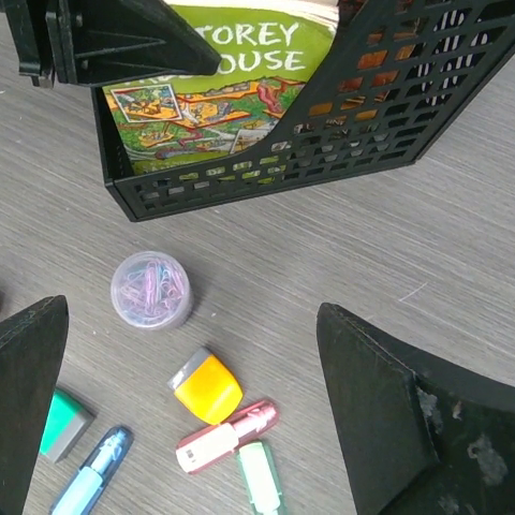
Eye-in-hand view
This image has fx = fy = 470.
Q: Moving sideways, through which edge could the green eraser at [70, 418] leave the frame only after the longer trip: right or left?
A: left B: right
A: B
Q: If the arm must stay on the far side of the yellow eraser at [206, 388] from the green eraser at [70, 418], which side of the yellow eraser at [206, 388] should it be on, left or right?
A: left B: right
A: B
